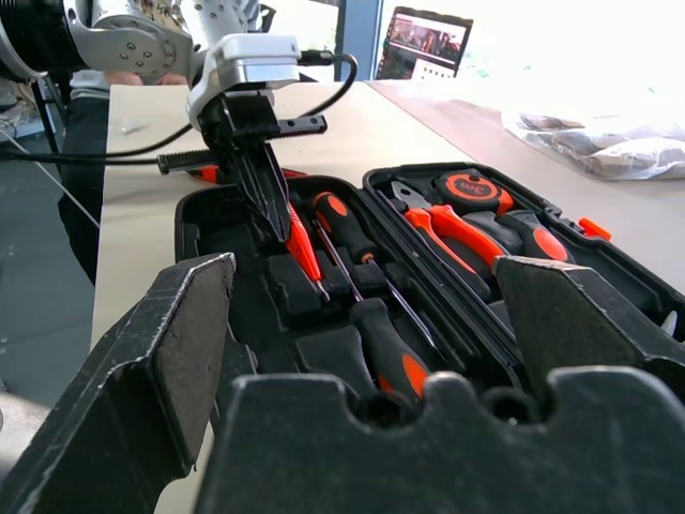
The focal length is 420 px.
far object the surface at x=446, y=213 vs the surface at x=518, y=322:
The surface at x=446, y=213.
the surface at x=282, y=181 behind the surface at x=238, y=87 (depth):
40 millimetres.
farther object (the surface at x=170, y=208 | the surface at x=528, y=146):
The surface at x=528, y=146.
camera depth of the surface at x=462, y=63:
932 millimetres.
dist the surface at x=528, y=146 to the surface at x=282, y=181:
394 millimetres.
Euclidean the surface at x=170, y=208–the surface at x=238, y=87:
128 millimetres.
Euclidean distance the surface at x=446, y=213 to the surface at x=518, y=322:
239 millimetres.
